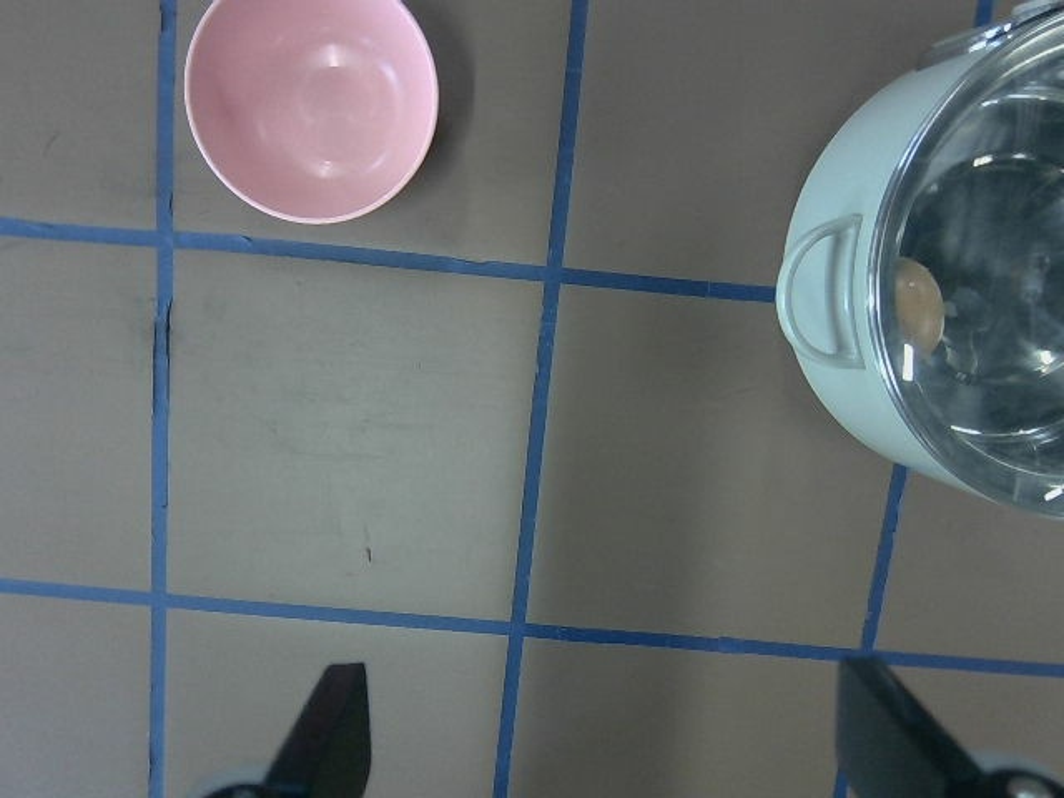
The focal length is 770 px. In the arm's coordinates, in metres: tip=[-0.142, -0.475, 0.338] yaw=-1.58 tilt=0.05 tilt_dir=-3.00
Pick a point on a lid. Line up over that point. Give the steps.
Lid: at (966, 295)
Where the gripper would land: (551, 407)
Offset right in the picture ≈ 0.241 m
Offset up in the picture ≈ 0.070 m
Picture right, in the arm's axes = (cos(yaw), sin(yaw)) = (cos(-1.58), sin(-1.58)) = (-0.009, -1.000)
Picture up, in the arm's axes = (-sin(yaw), cos(yaw)) = (1.000, -0.009)
Move = offset right × picture right + offset up × picture up = 0.241 × (-0.009, -1.000) + 0.070 × (1.000, -0.009) = (0.068, -0.242) m
Target = tip + move = (-0.142, -0.475) + (0.068, -0.242) = (-0.074, -0.717) m
Distance to move = √(0.068² + (-0.242)²) = 0.251 m
Lined up before the move (within 0.02 m)? 0.251 ≥ 0.02, so no
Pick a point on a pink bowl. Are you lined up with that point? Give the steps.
Pink bowl: at (311, 95)
Where the gripper would land: (551, 407)
Offset right in the picture ≈ -0.141 m
Offset up in the picture ≈ 0.190 m
Picture right, in the arm's axes = (cos(yaw), sin(yaw)) = (cos(-1.58), sin(-1.58)) = (-0.009, -1.000)
Picture up, in the arm's axes = (-sin(yaw), cos(yaw)) = (1.000, -0.009)
Move = offset right × picture right + offset up × picture up = -0.141 × (-0.009, -1.000) + 0.190 × (1.000, -0.009) = (0.191, 0.139) m
Target = tip + move = (-0.142, -0.475) + (0.191, 0.139) = (0.049, -0.336) m
Distance to move = √(0.191² + 0.139²) = 0.236 m
Lined up (within 0.02 m)? 0.236 ≥ 0.02, so no
